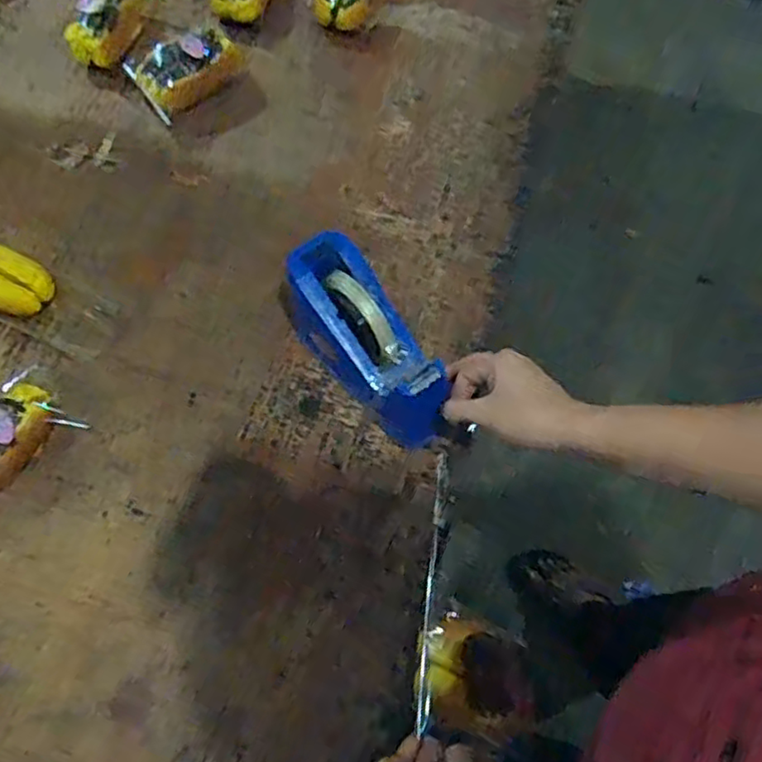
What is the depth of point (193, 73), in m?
0.752
